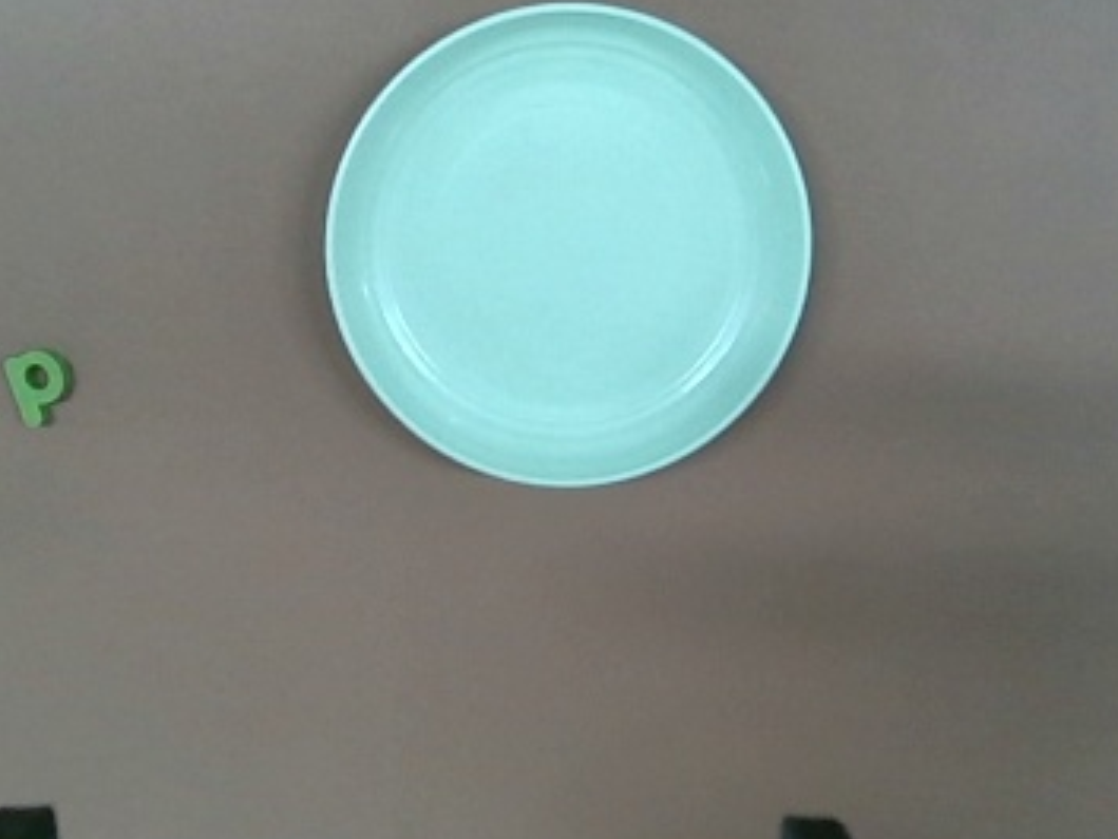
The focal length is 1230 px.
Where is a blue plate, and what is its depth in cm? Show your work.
Location: (571, 226)
Edges: (327, 245), (809, 245)
Size in pixels = 809 - 327 = 482 px
True size ~ 19.8 cm
Distance = focal length * true size / size in pixels = 1230 * 19.8 / 482 = 50.5 cm
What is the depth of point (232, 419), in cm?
54.8
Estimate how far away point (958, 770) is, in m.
0.589
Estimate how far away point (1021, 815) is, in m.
0.594
